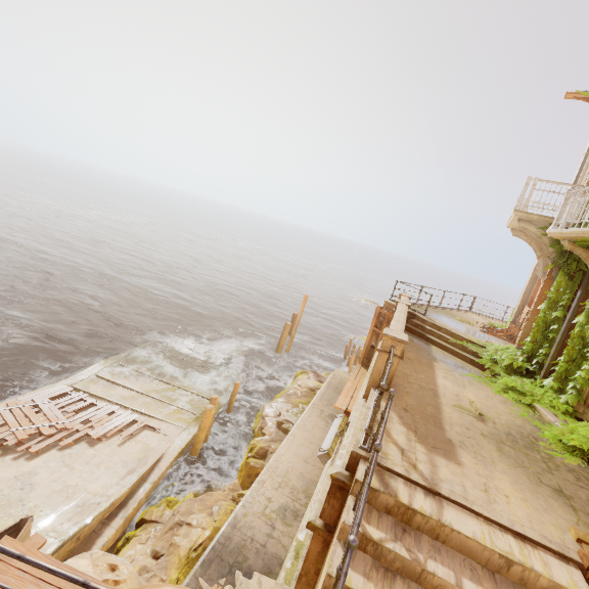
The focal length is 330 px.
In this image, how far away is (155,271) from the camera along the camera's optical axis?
141ft

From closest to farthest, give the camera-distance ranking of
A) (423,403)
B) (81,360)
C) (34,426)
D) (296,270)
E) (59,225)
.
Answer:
1. (423,403)
2. (34,426)
3. (81,360)
4. (59,225)
5. (296,270)

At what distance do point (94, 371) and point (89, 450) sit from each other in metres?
6.36

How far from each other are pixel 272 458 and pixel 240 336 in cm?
1897

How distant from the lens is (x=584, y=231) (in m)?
7.43

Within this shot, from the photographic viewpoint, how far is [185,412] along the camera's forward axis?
1604cm

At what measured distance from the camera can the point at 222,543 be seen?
771cm

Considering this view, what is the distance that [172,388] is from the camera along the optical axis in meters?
17.8

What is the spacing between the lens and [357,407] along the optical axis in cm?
681

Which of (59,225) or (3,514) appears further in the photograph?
(59,225)

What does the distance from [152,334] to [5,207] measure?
5173cm

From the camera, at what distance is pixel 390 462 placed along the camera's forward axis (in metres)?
4.76

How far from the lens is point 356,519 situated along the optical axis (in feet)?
11.8

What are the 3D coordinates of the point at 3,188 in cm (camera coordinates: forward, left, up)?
(7404, 6602, 2413)

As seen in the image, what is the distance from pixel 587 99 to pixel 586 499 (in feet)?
37.6

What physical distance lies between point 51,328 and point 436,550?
83.4 feet

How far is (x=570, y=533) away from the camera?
441cm

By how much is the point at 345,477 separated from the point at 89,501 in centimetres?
902

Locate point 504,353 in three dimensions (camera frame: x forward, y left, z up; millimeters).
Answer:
(10661, -6837, -1896)

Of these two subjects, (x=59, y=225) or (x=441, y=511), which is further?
(x=59, y=225)

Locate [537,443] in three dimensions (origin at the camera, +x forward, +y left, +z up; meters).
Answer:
(6.68, -4.91, -3.00)

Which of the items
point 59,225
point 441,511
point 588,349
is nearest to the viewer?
point 441,511

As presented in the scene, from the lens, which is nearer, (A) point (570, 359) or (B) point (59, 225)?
(A) point (570, 359)
